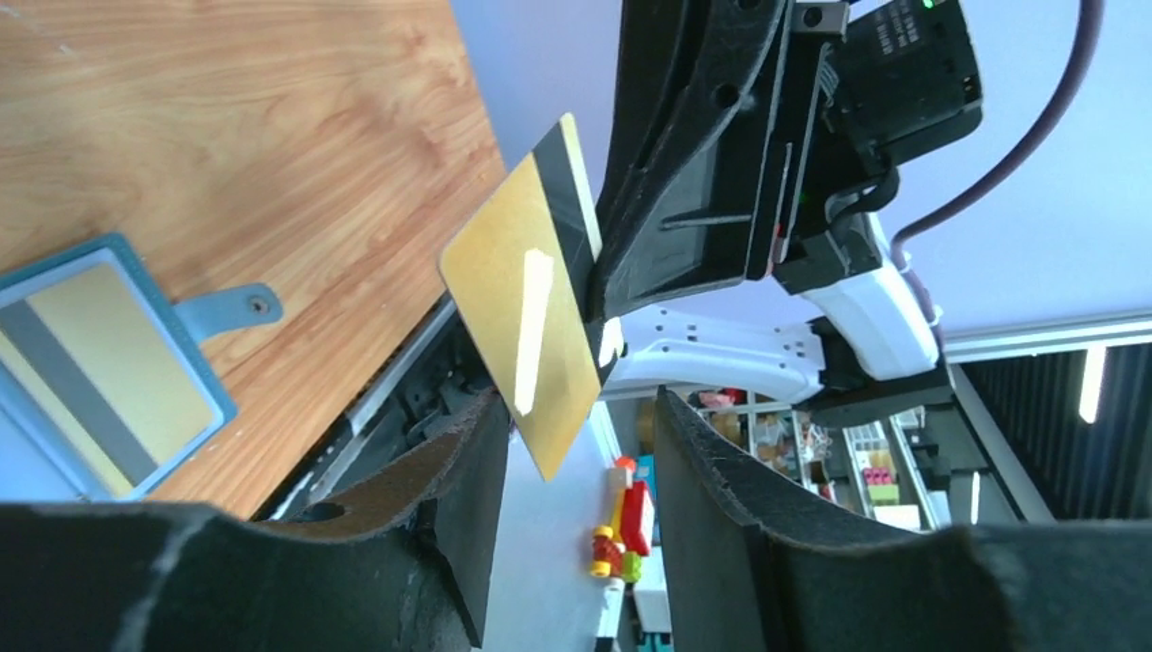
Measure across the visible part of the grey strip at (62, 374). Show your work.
Real span ~ 8.3 cm
Endpoints: (6, 307), (146, 475)
Apparent span = sqrt((146 - 6)**2 + (475 - 307)**2) = 219 px
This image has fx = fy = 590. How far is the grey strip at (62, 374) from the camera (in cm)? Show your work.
Distance from the camera = focal length * real span / apparent span = 590 * 8.3 / 219 = 22.4 cm
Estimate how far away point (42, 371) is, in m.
0.221
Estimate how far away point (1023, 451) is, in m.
4.136
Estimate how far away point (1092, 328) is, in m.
0.705
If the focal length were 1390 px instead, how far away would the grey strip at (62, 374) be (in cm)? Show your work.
Distance from the camera = focal length * real span / apparent span = 1390 * 8.3 / 219 = 52.7 cm
